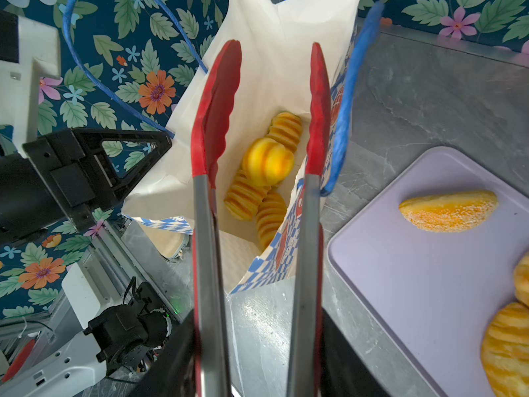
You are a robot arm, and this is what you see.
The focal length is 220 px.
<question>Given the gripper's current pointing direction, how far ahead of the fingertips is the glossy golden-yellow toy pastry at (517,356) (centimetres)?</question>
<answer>Looks like 8.7cm.</answer>
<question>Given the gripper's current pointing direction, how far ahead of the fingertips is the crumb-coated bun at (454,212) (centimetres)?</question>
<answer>Looks like 19.3cm.</answer>
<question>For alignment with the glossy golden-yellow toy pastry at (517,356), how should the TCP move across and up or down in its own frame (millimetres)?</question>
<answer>It's 313mm to the right and 196mm down.</answer>
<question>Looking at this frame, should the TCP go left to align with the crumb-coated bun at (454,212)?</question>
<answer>No.</answer>
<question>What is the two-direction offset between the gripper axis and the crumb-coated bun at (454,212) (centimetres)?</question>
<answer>Shift 27.0cm to the right and 7.2cm down.</answer>
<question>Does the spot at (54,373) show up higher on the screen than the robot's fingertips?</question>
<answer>No.</answer>
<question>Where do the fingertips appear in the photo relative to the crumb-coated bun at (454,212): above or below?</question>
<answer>In the photo, the fingertips are below the crumb-coated bun at (454,212).</answer>
